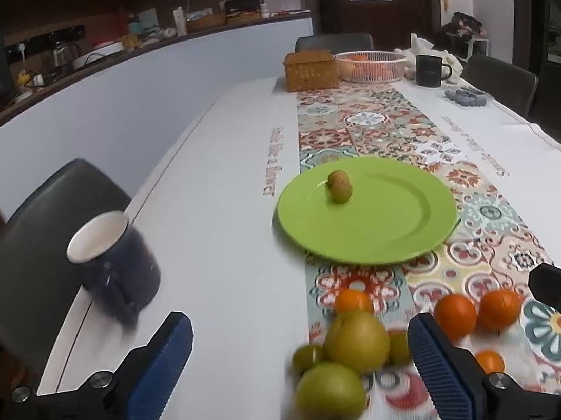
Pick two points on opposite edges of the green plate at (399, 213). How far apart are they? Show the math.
True size ≈ 21.6 cm
Edge pixels: (277, 210), (456, 210)
Size in the image = 456 - 277 = 179 px
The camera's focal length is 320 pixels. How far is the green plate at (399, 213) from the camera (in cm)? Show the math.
Distance = focal length · true size / size in the image = 320 · 21.6 / 179 = 38.6 cm
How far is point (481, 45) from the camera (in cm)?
163.8
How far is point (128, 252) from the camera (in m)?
0.276
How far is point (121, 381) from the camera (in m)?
0.072
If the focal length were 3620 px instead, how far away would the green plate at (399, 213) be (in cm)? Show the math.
Distance = focal length · true size / size in the image = 3620 · 21.6 / 179 = 436.8 cm
